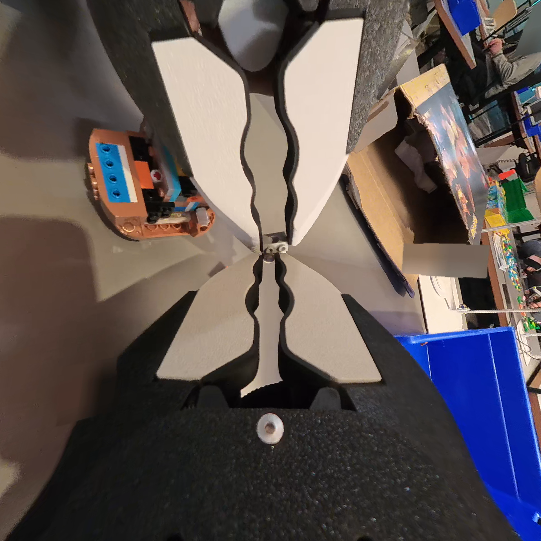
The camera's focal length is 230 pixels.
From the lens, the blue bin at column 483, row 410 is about 0.305 m away.
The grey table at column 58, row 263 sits 0.130 m from the camera.
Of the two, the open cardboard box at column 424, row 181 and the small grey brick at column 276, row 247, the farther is the open cardboard box.
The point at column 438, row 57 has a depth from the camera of 3.048 m.
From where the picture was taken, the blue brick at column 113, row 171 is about 0.119 m away.
